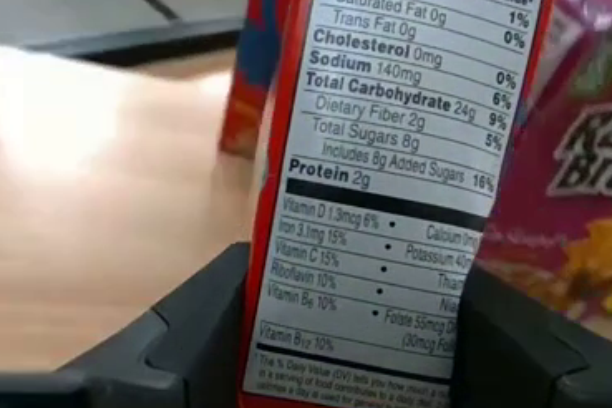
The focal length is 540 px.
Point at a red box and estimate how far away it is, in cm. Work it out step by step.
Position in the image: (415, 136)
Edges: (273, 122), (500, 170)
Span in pixels = √((500 − 273)² + (170 − 122)²) = 232 px
Physical span ≈ 3.8 cm
Depth = focal length × physical span ÷ span in pixels = 540 × 3.8 ÷ 232 = 8.8 cm
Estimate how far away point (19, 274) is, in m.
0.182
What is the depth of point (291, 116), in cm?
8.8
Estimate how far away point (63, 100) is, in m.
0.261
